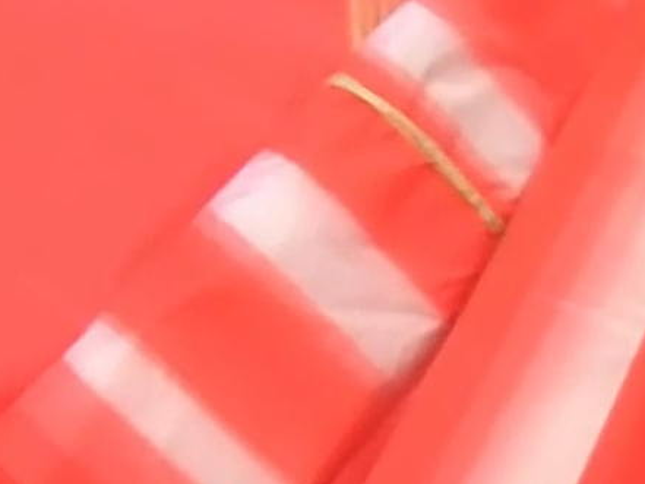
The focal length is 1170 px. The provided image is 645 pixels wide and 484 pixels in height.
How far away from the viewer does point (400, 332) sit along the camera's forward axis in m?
0.375

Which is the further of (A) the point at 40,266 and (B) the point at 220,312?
(A) the point at 40,266

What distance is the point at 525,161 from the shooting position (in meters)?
0.391

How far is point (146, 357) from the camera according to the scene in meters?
0.359

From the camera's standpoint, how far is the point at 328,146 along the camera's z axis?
1.249 feet

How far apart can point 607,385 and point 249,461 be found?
0.371ft

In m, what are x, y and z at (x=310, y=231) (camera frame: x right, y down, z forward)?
(-0.003, -0.003, 0.373)

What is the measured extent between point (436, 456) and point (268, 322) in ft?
0.218

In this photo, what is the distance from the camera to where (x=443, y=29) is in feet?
1.280

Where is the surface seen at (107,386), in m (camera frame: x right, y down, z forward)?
(-0.063, 0.043, 0.357)

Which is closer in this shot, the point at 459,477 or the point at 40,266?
the point at 459,477

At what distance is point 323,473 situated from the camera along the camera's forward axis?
1.195ft

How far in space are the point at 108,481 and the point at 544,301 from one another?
0.145 meters

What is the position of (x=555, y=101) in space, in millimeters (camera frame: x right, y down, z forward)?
(79, -48, 393)

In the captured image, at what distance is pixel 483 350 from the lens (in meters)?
0.371

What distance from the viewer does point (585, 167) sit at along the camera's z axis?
38.8 cm

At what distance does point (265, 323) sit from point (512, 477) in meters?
0.089

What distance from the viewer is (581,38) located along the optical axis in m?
0.395

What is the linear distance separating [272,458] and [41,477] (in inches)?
2.64

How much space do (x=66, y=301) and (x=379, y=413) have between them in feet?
0.405
